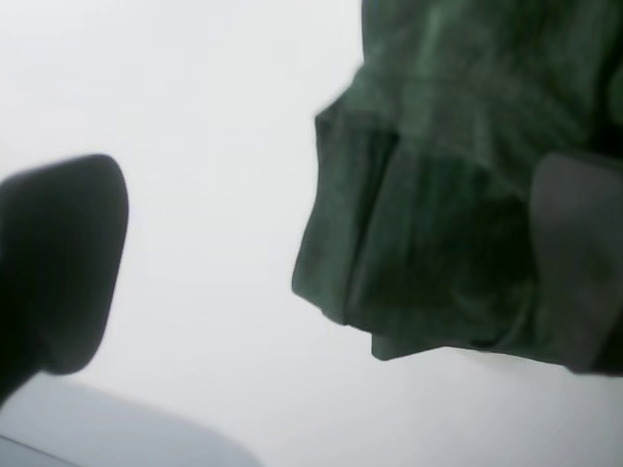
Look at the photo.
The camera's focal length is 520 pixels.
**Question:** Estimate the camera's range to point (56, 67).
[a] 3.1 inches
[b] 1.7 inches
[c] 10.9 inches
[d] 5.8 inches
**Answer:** [c]

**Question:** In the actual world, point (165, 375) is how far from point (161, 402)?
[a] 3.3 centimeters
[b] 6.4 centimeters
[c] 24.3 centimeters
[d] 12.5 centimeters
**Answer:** [a]

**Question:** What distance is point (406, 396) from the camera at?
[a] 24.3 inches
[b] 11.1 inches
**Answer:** [b]

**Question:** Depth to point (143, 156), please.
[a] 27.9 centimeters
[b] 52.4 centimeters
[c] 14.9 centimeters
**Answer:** [a]

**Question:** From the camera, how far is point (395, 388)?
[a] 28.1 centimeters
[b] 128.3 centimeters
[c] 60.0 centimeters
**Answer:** [a]

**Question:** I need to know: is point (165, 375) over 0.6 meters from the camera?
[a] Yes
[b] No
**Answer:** [b]

